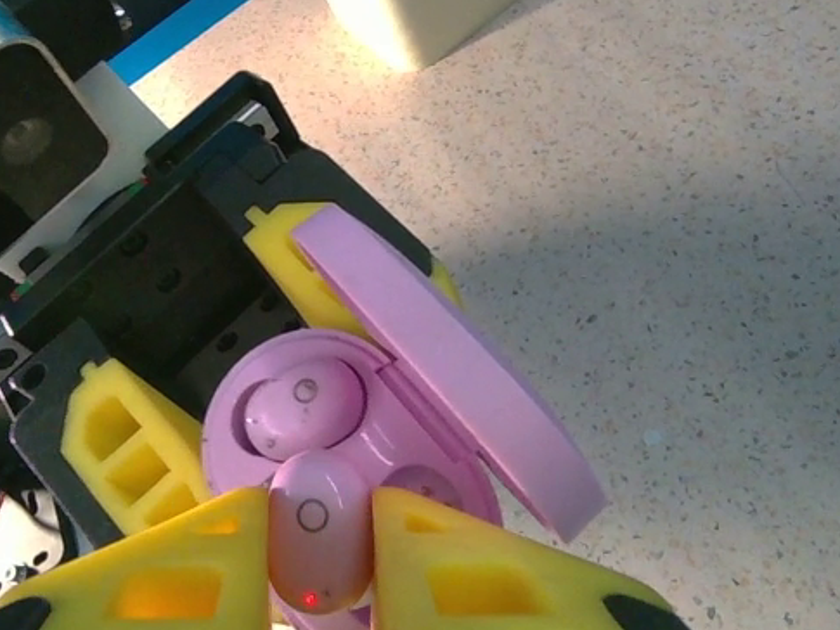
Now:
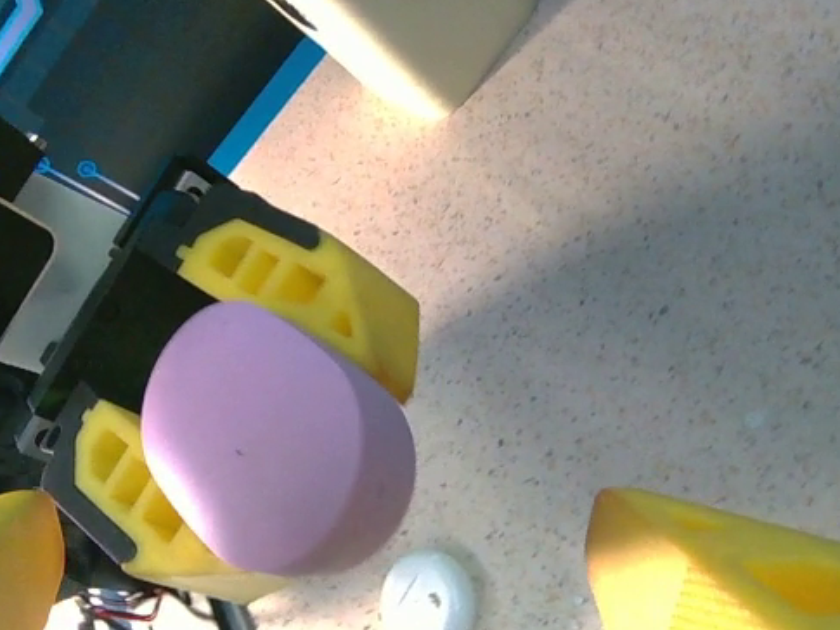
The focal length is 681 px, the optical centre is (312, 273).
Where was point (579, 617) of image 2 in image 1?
hidden
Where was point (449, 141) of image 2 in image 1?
[412, 97]
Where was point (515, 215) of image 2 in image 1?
[465, 191]
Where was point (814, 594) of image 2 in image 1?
on the gripper
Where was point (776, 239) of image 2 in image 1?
[707, 278]
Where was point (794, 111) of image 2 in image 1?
[748, 164]
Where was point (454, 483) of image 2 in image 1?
hidden
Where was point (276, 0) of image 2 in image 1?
out of view
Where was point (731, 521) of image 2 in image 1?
on the gripper
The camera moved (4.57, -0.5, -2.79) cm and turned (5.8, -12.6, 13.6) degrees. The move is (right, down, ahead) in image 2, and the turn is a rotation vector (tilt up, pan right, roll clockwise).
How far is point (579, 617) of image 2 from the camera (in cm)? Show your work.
Match in image 1: hidden, so can't triangulate
Depth ≈ 30.1 cm
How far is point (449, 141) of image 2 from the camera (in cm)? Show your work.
Match in image 1: (412, 97)
Lens distortion: small
With the camera's turn undone = (412, 97) rotated by (-5.8, 12.6, -13.6) degrees = (529, 124)
Shift in x = 529 − 449 = 80 px
Pixels from centre = 529 − 312 = 217 px
Depth = (focal length × move right − pixels from centre × move ahead) / shift = (681 × 4.57 − 217 × (-2.79)) / 80 = (3112.17 − (-605.43)) / 80 = 3717.6 / 80 = 46.5 cm
